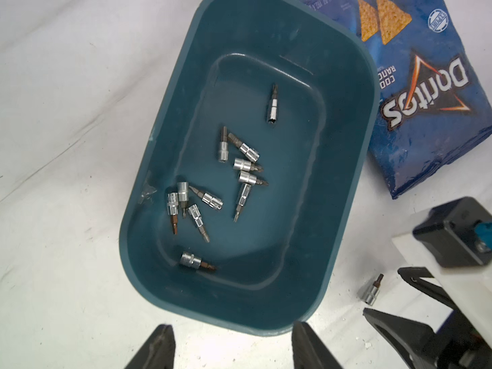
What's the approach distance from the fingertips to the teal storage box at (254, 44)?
8.0in

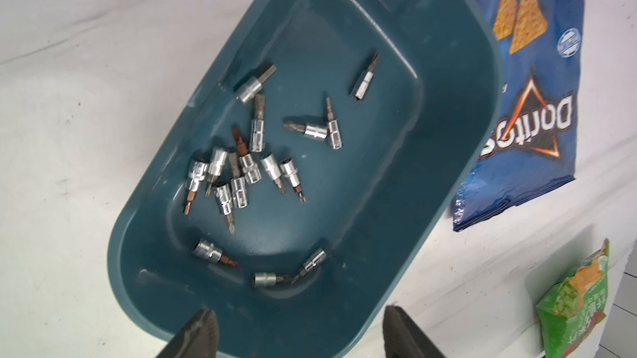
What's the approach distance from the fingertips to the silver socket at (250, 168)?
4.2in

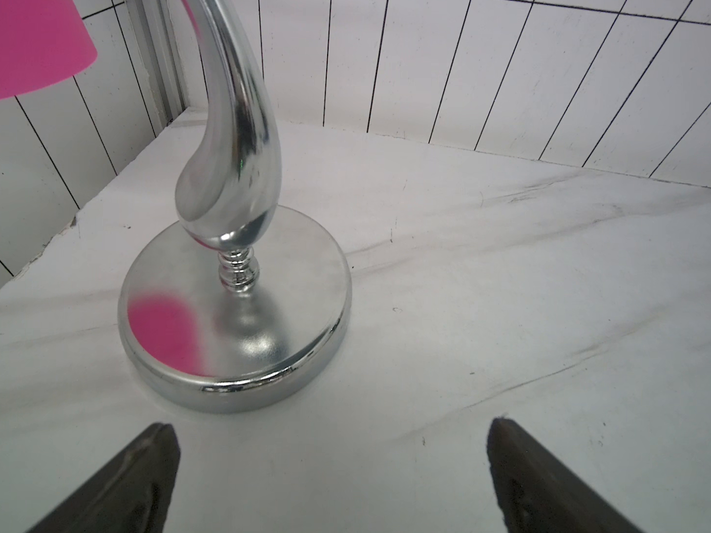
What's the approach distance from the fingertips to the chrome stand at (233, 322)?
3.5in

